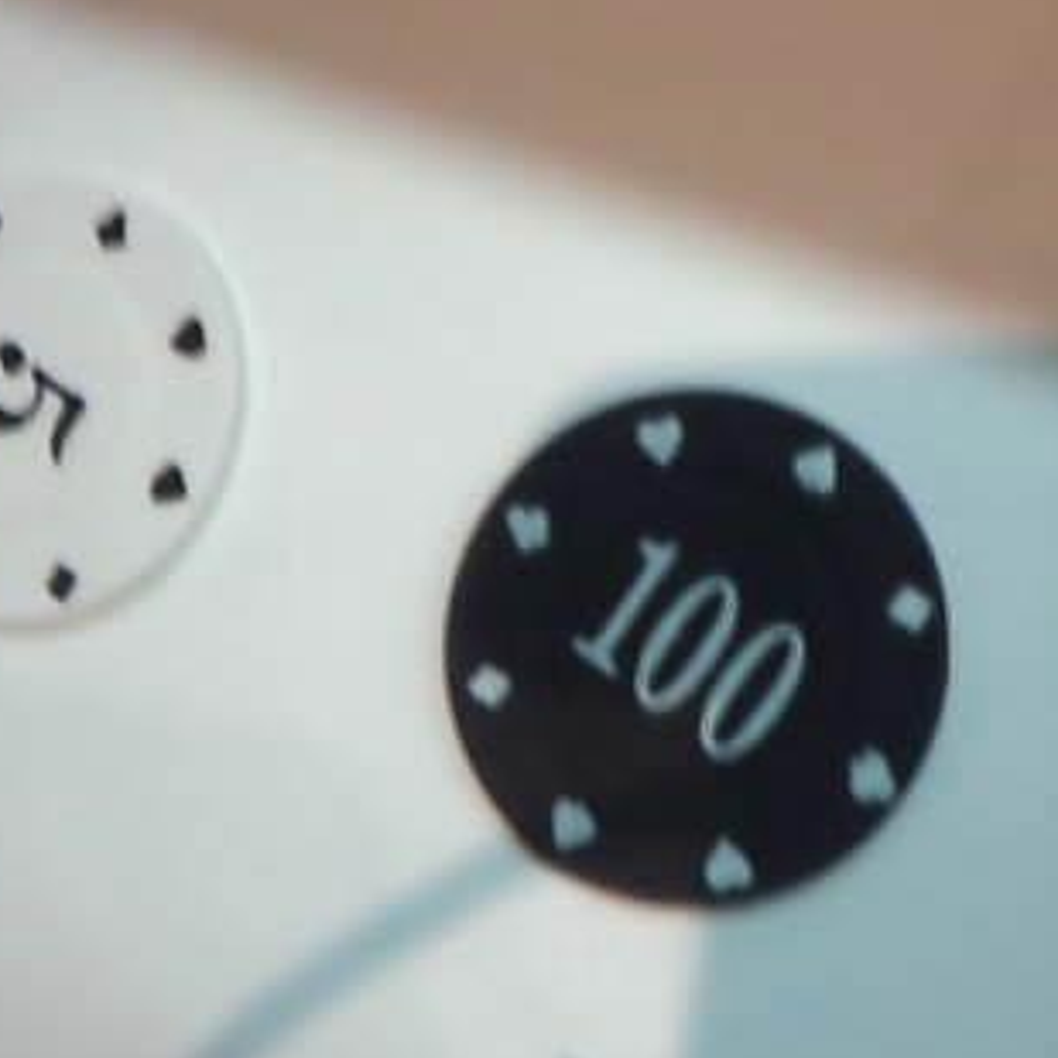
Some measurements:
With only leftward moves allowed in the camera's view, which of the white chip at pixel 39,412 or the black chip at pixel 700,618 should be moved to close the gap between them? The black chip.
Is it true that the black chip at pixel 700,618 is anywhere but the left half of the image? Yes.
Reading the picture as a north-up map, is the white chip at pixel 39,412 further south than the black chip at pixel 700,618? No.
